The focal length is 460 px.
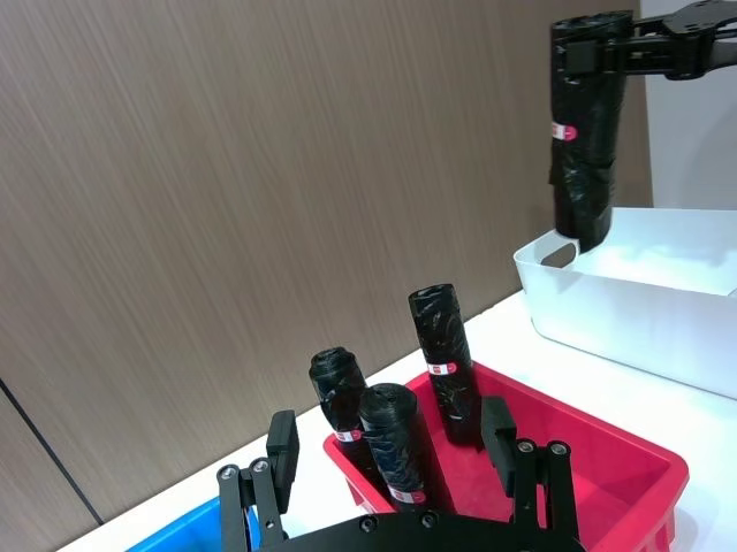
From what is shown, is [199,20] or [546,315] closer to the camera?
[199,20]

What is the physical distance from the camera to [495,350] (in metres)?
0.607

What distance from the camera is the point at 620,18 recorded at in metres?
0.284

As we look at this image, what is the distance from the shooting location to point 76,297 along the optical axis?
1.513 ft

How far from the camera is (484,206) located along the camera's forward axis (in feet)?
2.222

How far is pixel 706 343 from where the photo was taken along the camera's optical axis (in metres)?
0.404

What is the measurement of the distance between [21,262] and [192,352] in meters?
0.190

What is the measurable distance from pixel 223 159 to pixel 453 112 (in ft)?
1.038

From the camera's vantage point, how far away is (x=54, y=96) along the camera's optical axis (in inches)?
16.70

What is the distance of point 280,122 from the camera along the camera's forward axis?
0.523 meters

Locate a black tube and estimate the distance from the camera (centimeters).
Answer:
(392, 442), 29.1 centimeters

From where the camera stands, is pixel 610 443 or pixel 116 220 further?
pixel 116 220

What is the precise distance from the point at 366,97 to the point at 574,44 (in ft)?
1.025

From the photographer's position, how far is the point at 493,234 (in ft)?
2.280

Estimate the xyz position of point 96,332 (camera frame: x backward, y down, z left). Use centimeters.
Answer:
(-47.5, 6.7, 29.0)

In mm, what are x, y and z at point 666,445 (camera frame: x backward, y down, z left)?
(-396, 156, -260)

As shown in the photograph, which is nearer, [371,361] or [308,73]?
[308,73]

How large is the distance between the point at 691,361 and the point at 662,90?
21.74 inches
